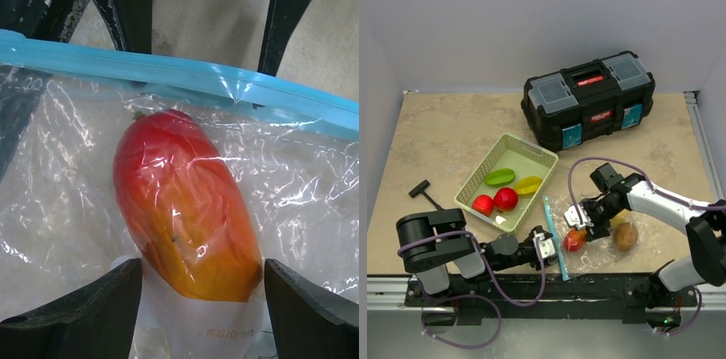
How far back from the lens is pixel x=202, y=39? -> I'd estimate 18.2 centimeters.
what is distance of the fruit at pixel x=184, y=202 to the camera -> 13.3 centimeters or so.
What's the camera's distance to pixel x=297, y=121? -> 17.6 centimeters, roughly.
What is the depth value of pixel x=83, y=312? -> 8.1 centimeters, roughly.
